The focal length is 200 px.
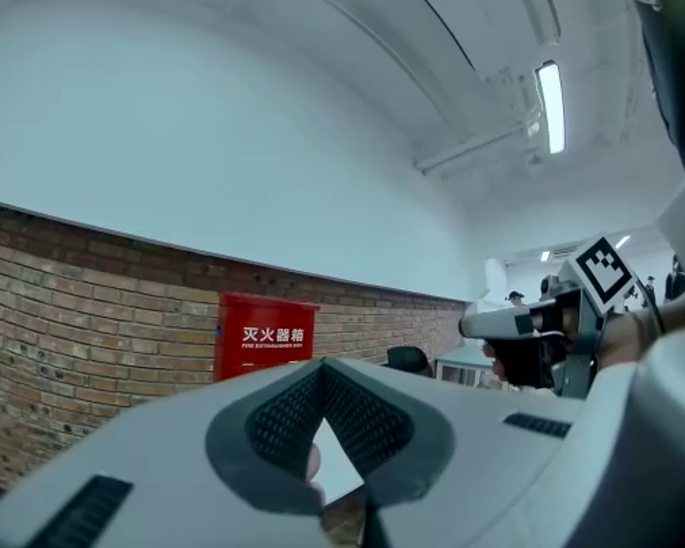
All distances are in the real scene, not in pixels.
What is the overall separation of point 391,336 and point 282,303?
1.220 metres

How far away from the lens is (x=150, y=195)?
1.688 feet

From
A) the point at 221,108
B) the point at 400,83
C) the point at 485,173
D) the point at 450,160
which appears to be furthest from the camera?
the point at 485,173

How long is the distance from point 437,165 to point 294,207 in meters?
2.020

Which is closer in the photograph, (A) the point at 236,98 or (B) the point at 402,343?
(A) the point at 236,98

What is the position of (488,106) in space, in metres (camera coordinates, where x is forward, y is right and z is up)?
(1.550, 1.618, 1.747)

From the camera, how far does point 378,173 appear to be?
148.0 cm

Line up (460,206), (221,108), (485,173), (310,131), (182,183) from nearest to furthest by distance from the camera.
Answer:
(182,183) → (221,108) → (310,131) → (485,173) → (460,206)

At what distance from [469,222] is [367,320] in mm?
3131

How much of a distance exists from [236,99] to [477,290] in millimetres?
3911

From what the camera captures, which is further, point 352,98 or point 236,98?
point 352,98

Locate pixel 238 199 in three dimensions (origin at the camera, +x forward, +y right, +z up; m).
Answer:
(0.755, -0.432, 0.310)

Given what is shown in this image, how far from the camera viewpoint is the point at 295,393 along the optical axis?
9.1cm

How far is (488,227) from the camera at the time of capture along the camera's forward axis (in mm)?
3169

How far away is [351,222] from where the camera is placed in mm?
1218

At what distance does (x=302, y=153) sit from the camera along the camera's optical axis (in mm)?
997

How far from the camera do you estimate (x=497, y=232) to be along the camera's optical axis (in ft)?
10.020

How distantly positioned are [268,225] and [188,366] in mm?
704

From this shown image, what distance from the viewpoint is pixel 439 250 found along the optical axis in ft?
7.169

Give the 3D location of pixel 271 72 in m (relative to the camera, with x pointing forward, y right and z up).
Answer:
(0.860, -0.408, 1.227)

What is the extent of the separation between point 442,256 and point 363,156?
4.791ft

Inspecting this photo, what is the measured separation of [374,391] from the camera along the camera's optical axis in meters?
0.081

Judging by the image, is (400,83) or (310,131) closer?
(310,131)
